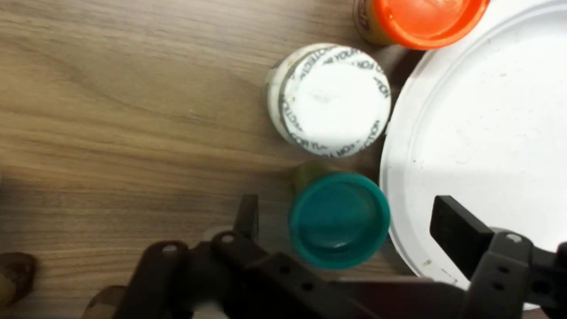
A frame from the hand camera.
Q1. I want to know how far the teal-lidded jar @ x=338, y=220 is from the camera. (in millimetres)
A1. 163 mm.

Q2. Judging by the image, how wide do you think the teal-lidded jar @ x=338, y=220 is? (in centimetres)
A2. 5.1 cm.

